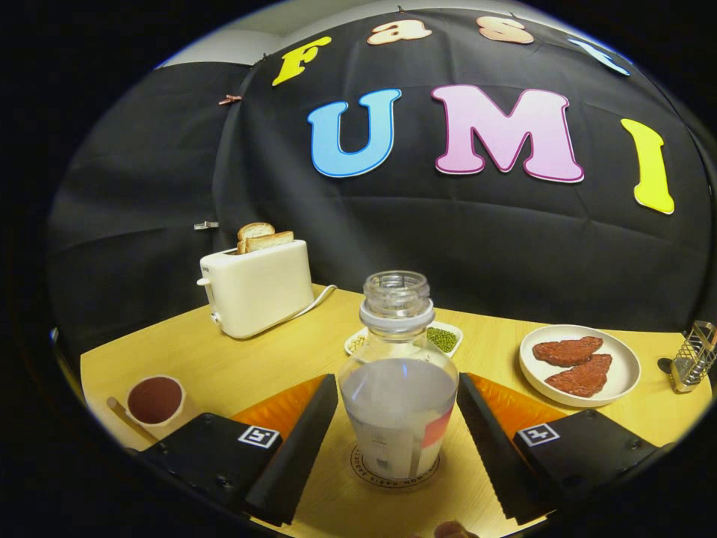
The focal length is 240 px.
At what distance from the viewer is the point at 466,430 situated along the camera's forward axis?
0.177m

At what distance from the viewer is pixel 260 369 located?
321 millimetres

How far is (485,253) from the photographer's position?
1.605 feet

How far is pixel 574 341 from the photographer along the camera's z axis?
248mm

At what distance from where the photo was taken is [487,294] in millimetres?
505

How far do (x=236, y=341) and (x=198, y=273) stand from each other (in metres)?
0.741

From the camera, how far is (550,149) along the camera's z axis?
1.140ft

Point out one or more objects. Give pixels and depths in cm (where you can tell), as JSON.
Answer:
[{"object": "round coaster", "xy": [363, 470]}, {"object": "bottle", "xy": [398, 388], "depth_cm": 10.0}, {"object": "pale wooden table", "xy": [254, 366], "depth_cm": 32.9}, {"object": "toaster", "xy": [256, 296], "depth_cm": 41.1}]

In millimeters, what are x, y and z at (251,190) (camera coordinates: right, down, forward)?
(-439, -353, 868)

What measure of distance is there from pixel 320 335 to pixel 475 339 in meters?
0.266

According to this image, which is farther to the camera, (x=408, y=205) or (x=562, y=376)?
(x=408, y=205)

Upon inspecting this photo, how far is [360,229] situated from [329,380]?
54.9 centimetres

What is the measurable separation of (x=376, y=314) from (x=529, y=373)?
250 millimetres

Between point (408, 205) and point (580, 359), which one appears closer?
point (580, 359)

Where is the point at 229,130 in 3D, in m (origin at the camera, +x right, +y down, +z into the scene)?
(-0.671, -0.766, 0.879)

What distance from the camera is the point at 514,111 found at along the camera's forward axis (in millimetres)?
360

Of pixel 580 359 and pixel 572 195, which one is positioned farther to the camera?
pixel 572 195

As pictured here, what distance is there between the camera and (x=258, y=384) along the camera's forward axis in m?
0.286
